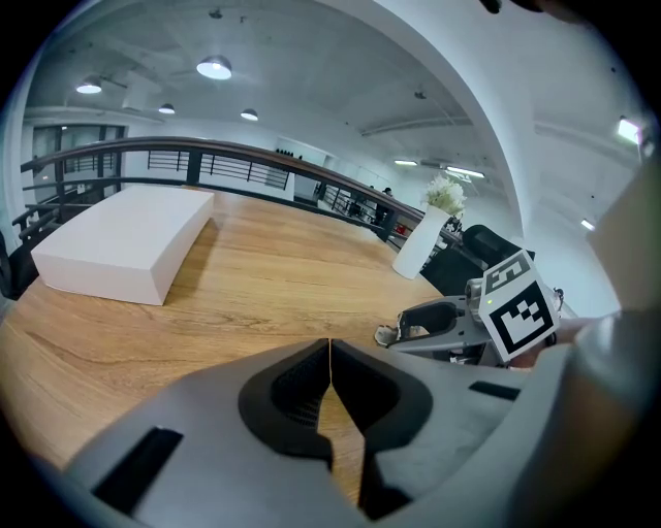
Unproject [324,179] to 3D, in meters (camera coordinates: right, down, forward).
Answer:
(-0.020, -0.470, 0.802)

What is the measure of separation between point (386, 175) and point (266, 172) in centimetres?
510.1

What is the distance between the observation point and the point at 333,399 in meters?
0.131

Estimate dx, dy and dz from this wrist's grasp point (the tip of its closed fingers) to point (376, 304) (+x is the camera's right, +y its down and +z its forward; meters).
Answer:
(0.091, 0.030, 0.200)

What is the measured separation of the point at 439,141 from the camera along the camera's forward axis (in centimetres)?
312.5

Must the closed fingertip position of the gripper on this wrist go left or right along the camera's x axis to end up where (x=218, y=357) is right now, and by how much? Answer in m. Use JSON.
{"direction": "left", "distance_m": 0.116}

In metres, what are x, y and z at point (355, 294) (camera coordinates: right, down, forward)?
(0.056, 0.061, 0.314)

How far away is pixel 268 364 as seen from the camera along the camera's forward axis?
0.068 metres

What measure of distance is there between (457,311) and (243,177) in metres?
7.136

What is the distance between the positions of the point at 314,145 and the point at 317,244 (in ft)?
21.080

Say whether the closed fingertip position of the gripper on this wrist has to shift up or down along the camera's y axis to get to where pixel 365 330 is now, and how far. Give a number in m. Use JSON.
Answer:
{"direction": "down", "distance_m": 0.053}

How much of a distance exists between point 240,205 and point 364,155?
22.356ft

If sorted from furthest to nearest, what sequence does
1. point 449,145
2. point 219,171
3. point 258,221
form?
1. point 219,171
2. point 449,145
3. point 258,221

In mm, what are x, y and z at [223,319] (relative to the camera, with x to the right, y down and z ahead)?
(-124, 65, 159)

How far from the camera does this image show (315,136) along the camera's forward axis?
4833 mm

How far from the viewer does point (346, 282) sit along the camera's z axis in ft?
1.120

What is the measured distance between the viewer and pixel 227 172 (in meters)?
4.925

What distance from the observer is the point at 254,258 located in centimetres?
28.5

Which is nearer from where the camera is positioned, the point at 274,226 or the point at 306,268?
the point at 306,268

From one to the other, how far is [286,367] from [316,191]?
24.274 ft

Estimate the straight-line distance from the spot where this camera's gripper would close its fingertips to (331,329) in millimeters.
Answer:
112

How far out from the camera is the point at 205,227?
0.301 m

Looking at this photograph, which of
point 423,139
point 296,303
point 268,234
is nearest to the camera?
point 296,303

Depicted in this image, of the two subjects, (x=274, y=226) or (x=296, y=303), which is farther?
(x=274, y=226)

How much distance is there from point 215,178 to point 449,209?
278.67 inches

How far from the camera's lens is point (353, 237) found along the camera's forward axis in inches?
26.00

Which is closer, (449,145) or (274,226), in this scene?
(274,226)
